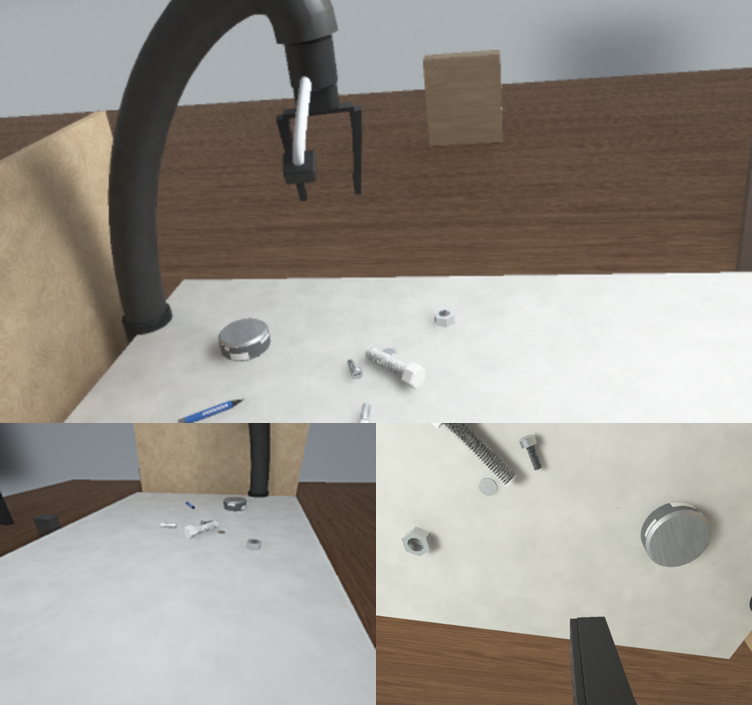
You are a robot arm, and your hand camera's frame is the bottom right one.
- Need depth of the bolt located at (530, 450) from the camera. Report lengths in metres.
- about 0.342 m
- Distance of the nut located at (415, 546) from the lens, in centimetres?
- about 41.4 cm
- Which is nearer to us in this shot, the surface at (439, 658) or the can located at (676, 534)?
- the can located at (676, 534)
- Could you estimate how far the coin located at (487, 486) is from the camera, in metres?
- about 0.376 m
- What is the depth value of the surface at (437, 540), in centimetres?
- about 41.8 cm
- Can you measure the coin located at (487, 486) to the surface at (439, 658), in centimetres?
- about 135.7 cm
